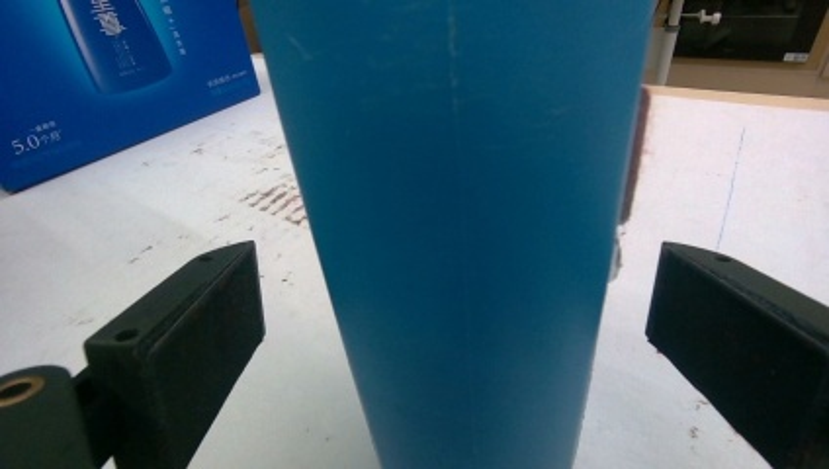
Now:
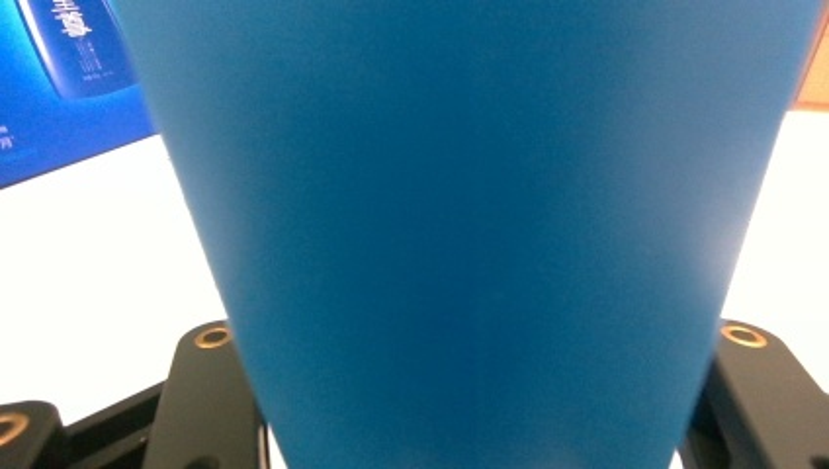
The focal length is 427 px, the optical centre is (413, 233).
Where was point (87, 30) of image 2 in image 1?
[122, 28]
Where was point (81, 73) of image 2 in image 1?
[117, 69]
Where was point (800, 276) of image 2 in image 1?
[773, 258]
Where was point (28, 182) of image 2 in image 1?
[74, 172]
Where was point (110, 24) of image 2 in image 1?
[143, 22]
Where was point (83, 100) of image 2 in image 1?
[120, 95]
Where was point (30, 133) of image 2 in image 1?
[74, 127]
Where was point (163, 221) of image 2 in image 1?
[201, 208]
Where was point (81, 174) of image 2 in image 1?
[120, 164]
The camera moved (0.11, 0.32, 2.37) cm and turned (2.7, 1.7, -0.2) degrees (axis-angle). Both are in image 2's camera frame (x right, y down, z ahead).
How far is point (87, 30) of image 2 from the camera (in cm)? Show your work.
In image 1: (122, 28)
Lens distortion: small
Corrected for the turn = (122, 28) rotated by (-2.7, -1.7, 0.2) degrees = (110, 47)
Parallax in x = 110 - 87 = 23 px
Pixels from centre = 110 - 413 = -303 px
Depth = (focal length * move right - pixels from centre * move ahead) / parallax = (427 * 0.11 - (-303) * 2.37) / 23 = (46.97 - (-718.11)) / 23 = 765.08 / 23 = 33.3 cm
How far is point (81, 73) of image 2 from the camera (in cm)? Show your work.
In image 1: (117, 69)
Lens distortion: small
Corrected for the turn = (117, 69) rotated by (-2.7, -1.7, 0.2) degrees = (104, 87)
Parallax in x = 104 - 81 = 23 px
Pixels from centre = 104 - 413 = -309 px
Depth = (focal length * move right - pixels from centre * move ahead) / parallax = (427 * 0.11 - (-309) * 2.37) / 23 = (46.97 - (-732.33)) / 23 = 779.3 / 23 = 33.9 cm
